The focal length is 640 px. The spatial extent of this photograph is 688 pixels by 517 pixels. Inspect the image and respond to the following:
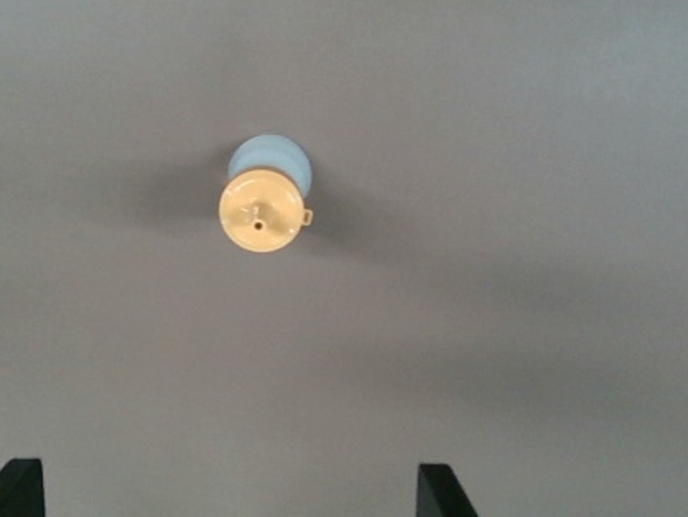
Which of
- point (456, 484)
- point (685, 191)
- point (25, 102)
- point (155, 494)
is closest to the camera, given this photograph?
point (456, 484)

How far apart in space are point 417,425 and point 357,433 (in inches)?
2.25

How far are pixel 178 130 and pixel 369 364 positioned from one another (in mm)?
274

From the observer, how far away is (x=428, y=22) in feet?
1.719

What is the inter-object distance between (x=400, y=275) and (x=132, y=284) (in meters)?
0.243

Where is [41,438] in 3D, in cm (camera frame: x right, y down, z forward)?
(-29.6, 17.7, 59.9)

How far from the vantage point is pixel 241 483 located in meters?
0.628

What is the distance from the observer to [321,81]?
0.529 m

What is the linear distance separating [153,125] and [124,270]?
0.439 ft

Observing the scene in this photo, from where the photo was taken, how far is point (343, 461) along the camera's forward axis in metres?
0.629

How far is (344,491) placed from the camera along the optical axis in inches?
25.16

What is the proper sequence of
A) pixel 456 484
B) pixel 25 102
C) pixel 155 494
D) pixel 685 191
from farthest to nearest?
pixel 155 494
pixel 685 191
pixel 25 102
pixel 456 484

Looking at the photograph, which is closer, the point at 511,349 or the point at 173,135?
the point at 173,135

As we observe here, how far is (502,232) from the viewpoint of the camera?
57.7 cm

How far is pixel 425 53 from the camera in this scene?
1.740ft

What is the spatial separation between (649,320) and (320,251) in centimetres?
30.8

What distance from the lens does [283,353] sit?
0.593 meters

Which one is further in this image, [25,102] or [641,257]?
[641,257]

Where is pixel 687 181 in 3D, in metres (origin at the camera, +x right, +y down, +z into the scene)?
(0.294, -0.066, 0.578)

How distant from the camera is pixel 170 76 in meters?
0.518

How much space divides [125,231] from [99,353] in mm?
122

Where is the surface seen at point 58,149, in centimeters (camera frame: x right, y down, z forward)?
(-24.7, -9.5, 52.6)

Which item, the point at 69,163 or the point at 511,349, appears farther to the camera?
the point at 511,349
